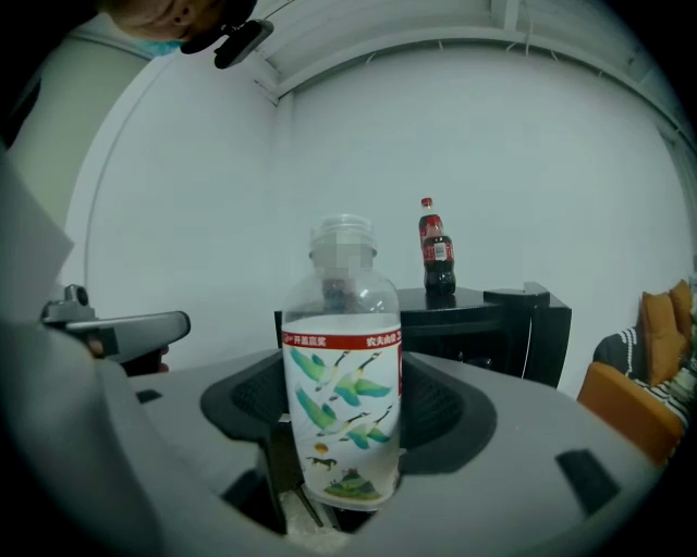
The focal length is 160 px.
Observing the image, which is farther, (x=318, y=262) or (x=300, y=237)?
(x=300, y=237)

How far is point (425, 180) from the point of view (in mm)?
675

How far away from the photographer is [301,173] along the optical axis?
3.111 feet

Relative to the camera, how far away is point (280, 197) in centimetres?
97.0

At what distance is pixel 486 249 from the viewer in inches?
22.82

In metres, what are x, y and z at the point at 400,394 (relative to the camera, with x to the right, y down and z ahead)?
(0.027, 0.060, 0.069)

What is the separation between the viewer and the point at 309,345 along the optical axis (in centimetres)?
6.4

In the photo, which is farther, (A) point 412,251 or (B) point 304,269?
(B) point 304,269

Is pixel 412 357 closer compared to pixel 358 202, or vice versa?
pixel 412 357

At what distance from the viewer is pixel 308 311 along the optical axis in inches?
2.76

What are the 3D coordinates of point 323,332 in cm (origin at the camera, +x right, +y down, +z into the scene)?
(-0.9, 2.3, 6.3)

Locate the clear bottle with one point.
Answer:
[342, 370]

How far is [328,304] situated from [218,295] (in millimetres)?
836

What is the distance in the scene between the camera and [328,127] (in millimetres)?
874

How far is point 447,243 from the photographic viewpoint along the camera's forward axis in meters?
0.28

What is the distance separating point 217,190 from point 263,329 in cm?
78.3

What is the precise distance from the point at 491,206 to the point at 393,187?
465 mm

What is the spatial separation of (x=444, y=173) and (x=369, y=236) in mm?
838
